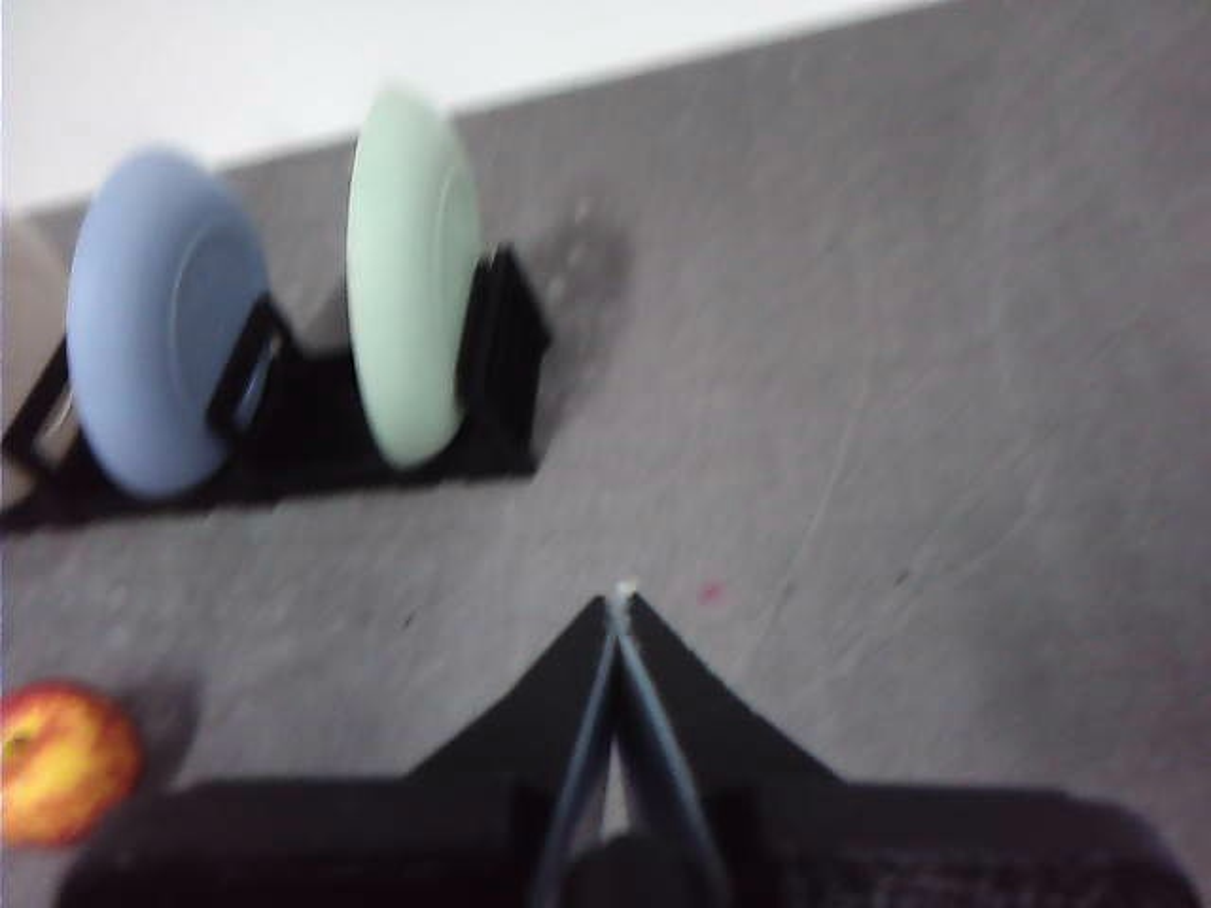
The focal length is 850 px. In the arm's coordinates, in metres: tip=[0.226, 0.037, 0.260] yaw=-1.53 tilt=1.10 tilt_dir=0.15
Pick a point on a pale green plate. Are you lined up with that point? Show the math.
Pale green plate: pixel (409, 263)
Going straight down, the gripper lands: below the image
Offset right in the image ≈ -0.111 m
Offset up in the image ≈ 0.233 m
Image right, in the arm's axes = (cos(yaw), sin(yaw)) = (cos(-1.53), sin(-1.53)) = (0.041, -0.999)
Image up, in the arm's axes = (-sin(yaw), cos(yaw)) = (0.999, 0.041)
Move = offset right × image right + offset up × image up = -0.111 × (0.041, -0.999) + 0.233 × (0.999, 0.041) = (0.228, 0.120) m
Target = tip + move = (0.226, 0.037) + (0.228, 0.120) = (0.454, 0.157) m
Length of the move = √(0.228² + 0.120²) = 0.258 m
Lined up (within 0.02 m)? 0.258 ≥ 0.02, so no
